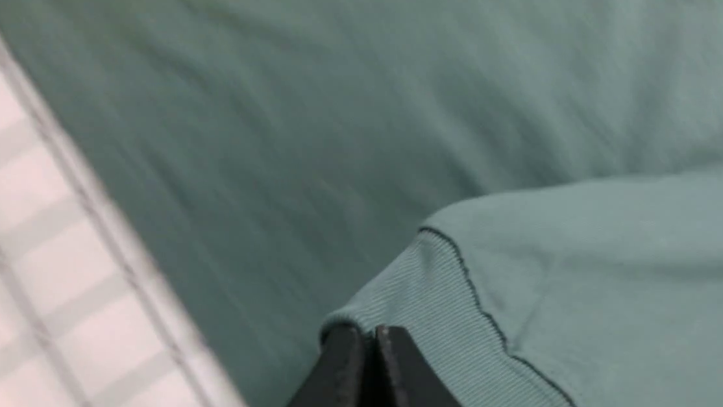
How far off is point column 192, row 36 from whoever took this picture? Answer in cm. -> 28.4
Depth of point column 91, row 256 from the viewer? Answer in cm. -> 27.3
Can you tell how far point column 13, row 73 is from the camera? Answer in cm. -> 28.3
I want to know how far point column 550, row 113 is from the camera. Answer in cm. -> 29.1
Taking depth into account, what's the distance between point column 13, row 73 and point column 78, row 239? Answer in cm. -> 8.7
